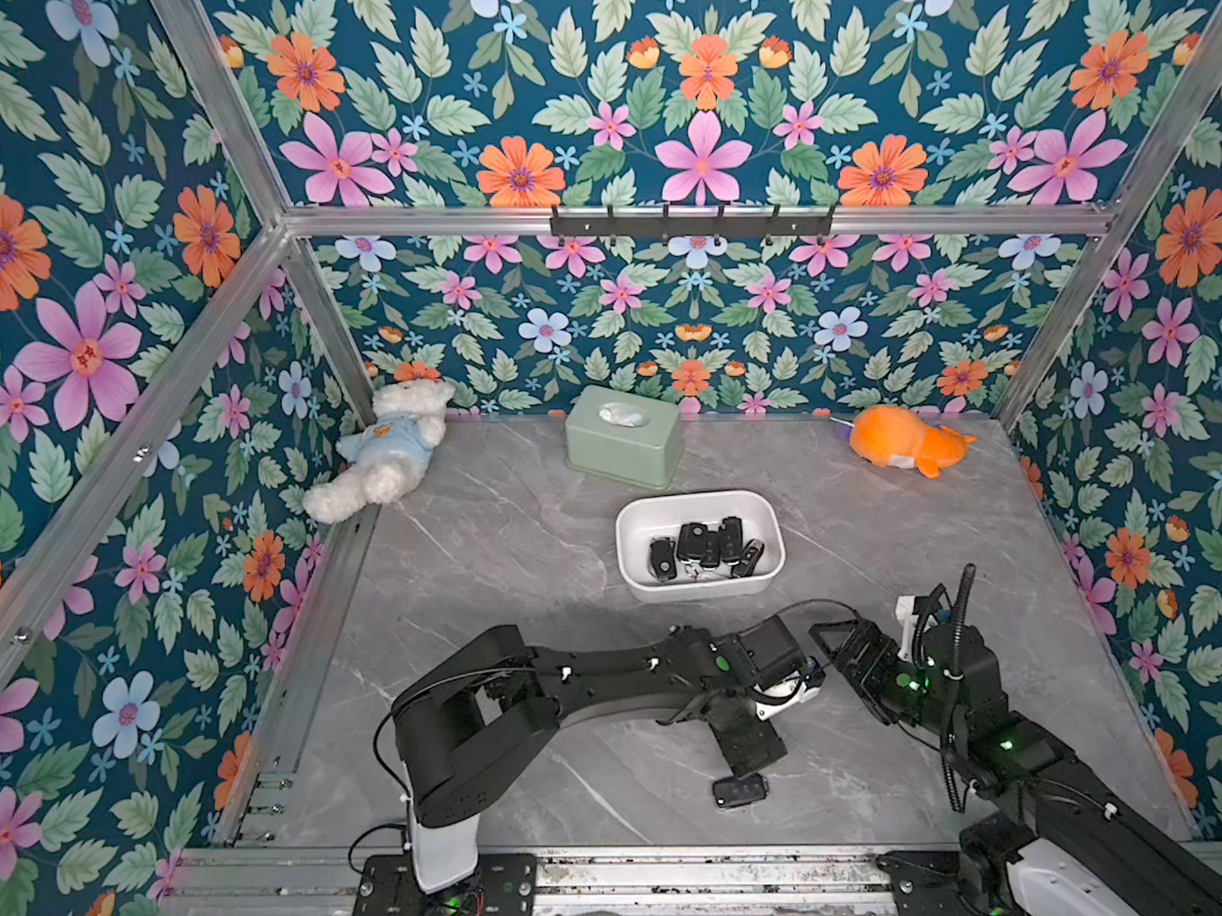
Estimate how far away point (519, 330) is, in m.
1.11
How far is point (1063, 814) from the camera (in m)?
0.55
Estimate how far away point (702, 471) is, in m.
1.15
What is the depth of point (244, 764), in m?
0.90
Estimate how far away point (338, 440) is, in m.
1.13
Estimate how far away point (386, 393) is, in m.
1.12
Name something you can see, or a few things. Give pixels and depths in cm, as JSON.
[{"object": "black car key", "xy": [731, 534], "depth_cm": 102.6}, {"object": "green tissue box", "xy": [631, 435], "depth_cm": 108.6}, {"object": "orange plush toy", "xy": [882, 434], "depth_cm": 110.4}, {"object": "black hook rail", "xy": [666, 227], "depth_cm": 93.5}, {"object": "white teddy bear plush", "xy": [391, 453], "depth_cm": 107.2}]
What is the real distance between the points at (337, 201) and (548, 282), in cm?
31.3
